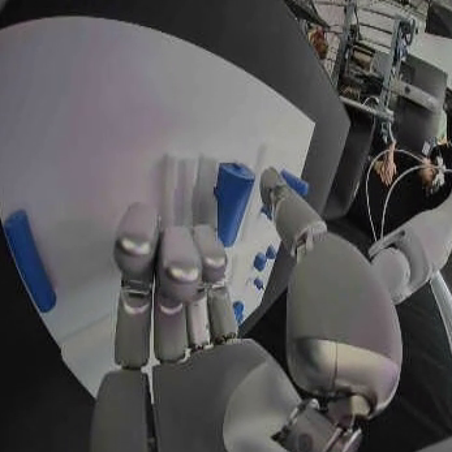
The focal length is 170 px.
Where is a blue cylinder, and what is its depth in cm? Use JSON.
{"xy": [235, 181], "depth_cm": 13.6}
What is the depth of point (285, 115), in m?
0.20
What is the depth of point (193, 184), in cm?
14.5
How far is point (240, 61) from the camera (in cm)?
12.4
